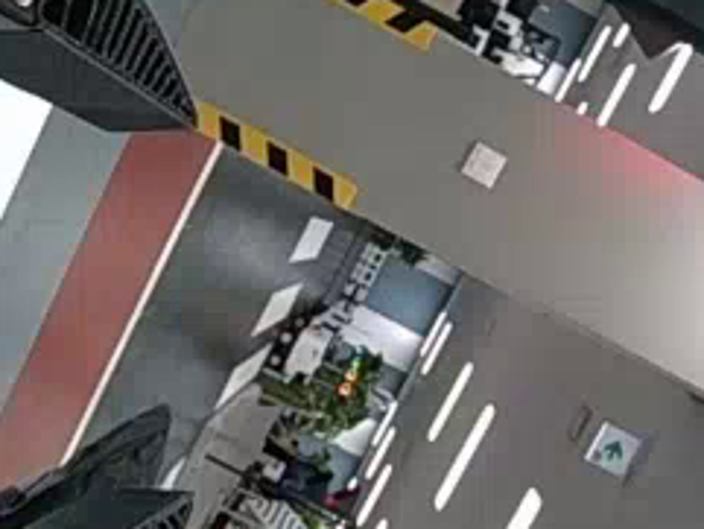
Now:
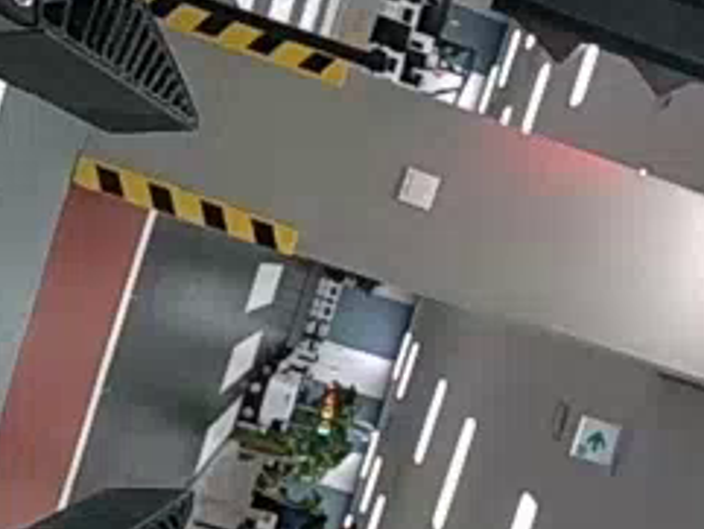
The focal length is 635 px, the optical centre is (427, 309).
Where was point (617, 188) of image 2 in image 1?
[685, 199]
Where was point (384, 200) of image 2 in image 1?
[448, 171]
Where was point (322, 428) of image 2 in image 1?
[344, 389]
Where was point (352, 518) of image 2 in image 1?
[356, 482]
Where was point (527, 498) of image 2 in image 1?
[532, 494]
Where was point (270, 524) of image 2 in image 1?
[277, 472]
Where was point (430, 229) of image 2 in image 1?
[487, 207]
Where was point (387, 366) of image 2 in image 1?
[416, 341]
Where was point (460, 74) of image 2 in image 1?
[541, 62]
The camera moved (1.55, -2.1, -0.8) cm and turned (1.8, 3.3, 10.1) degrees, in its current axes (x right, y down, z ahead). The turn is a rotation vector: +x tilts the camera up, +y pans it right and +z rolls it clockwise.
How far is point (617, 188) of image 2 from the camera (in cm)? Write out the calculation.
Same point in image 1: (685, 199)
Lens distortion: small
Without the rotation = (685, 199) rotated by (-1.8, -3.3, -10.1) degrees = (621, 182)
Disparity in y = 182 - 188 = -6 px, too small to triangulate
Depth ~ 233.1 cm
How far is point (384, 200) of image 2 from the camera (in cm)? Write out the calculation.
Same point in image 1: (448, 171)
Lens distortion: small
Without the rotation = (448, 171) rotated by (-1.8, -3.3, -10.1) degrees = (389, 193)
Disparity in y = 193 - 200 = -7 px, too small to triangulate
Depth ~ 223.8 cm
